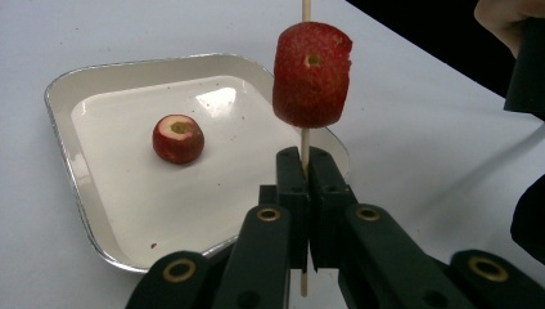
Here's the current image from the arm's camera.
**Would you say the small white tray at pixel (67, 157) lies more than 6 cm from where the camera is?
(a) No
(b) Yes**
b

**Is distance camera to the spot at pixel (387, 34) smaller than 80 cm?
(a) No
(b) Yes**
b

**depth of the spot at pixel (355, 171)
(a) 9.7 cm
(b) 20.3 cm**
b

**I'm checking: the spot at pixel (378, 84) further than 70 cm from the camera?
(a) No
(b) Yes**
a

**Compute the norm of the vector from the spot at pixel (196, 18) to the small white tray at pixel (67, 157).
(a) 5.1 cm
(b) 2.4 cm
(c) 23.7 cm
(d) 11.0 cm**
c

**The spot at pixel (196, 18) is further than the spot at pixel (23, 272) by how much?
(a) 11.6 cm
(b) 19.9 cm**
b

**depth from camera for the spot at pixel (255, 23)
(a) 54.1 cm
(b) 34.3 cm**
b

